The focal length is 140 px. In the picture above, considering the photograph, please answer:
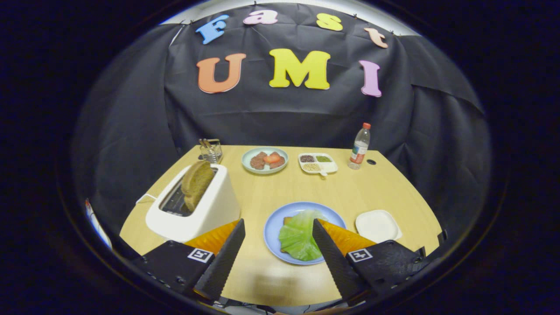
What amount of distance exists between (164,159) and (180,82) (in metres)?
0.60

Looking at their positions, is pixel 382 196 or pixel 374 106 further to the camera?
pixel 374 106

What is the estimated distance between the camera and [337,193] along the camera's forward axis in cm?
45.2

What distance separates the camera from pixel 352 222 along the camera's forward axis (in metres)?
0.33

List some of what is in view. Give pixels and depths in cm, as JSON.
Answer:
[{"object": "white tray", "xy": [377, 225], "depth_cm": 29.6}, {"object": "blue plate", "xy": [272, 228], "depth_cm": 31.0}, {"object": "toaster", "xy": [205, 210], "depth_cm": 16.8}, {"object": "leafy greens", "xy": [301, 237], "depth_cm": 26.3}]

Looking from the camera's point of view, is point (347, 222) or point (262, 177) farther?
point (262, 177)

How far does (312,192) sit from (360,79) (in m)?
0.83

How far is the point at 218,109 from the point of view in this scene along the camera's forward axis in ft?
2.39

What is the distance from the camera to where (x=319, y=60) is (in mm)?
601

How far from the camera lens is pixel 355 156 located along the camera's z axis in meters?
0.56

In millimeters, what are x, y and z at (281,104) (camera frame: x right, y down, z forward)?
(-12, -371, 760)

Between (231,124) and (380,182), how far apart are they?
2.853 feet

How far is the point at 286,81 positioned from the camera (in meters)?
0.69

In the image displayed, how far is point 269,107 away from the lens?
76.2 cm

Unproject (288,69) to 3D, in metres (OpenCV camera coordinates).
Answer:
(0.029, -0.599, 0.646)

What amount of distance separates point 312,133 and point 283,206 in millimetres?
622

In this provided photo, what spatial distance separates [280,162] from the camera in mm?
593

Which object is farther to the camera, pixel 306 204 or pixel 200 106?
pixel 200 106
